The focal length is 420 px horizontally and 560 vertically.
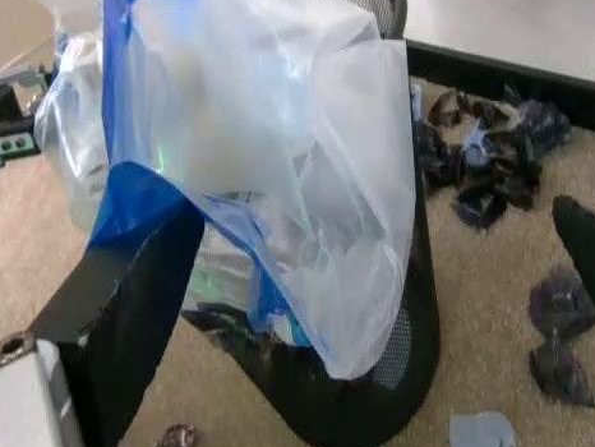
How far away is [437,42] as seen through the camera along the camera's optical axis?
2.018 feet

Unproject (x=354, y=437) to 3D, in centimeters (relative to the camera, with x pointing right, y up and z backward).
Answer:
(5.3, -14.8, -38.6)

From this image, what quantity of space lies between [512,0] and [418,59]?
7.32 inches

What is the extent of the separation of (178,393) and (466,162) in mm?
421

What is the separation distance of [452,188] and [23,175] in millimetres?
1126

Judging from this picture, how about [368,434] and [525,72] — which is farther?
[525,72]

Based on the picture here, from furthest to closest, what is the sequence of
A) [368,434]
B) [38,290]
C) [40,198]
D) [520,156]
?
[40,198], [38,290], [520,156], [368,434]

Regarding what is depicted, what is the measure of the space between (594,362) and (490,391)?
0.299 feet

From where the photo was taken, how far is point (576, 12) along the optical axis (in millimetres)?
425

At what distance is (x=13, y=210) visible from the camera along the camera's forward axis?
1064 millimetres

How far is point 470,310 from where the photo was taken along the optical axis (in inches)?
16.77

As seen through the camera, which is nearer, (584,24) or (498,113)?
(584,24)

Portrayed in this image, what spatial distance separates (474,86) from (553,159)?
15.0 centimetres

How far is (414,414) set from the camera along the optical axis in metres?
0.392

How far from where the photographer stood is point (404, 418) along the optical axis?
15.27 inches

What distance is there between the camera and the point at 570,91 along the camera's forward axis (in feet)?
1.543

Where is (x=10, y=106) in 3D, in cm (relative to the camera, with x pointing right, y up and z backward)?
(-24.7, 7.6, -37.6)

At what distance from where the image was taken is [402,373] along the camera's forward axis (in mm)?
368

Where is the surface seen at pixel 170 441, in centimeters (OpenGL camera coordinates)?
(-14.2, -18.4, -49.0)

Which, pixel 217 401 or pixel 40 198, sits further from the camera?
pixel 40 198

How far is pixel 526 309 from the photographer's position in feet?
1.313

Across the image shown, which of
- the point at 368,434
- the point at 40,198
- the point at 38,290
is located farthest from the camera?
the point at 40,198

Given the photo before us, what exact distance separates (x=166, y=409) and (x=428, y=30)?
53.7 cm
